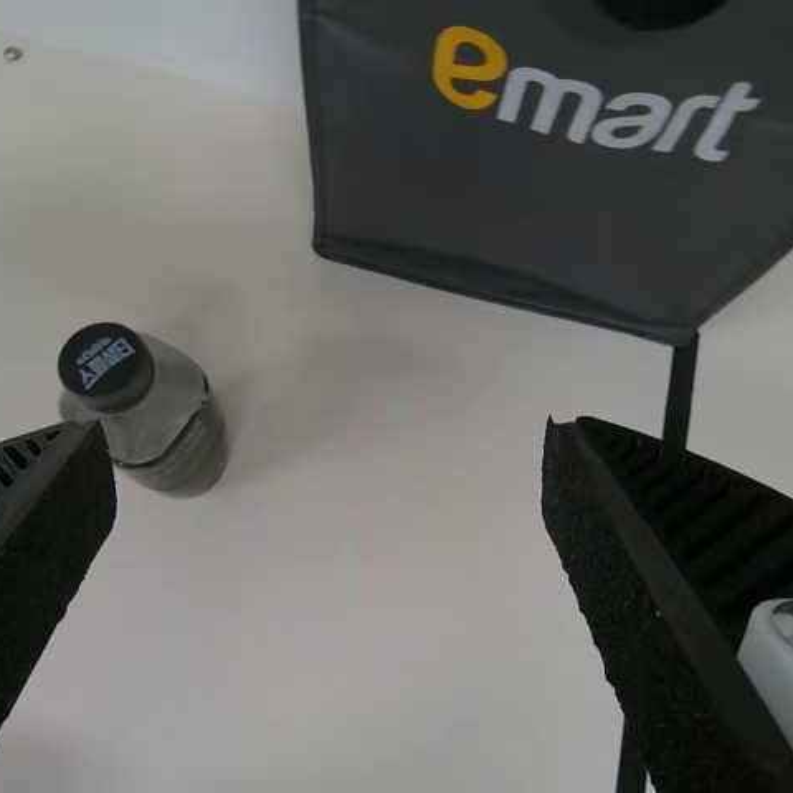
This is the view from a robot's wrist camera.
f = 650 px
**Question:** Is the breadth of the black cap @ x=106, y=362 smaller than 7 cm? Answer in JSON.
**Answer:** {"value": true}

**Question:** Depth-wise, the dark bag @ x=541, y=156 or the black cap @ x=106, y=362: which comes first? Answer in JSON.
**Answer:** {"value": "black cap"}

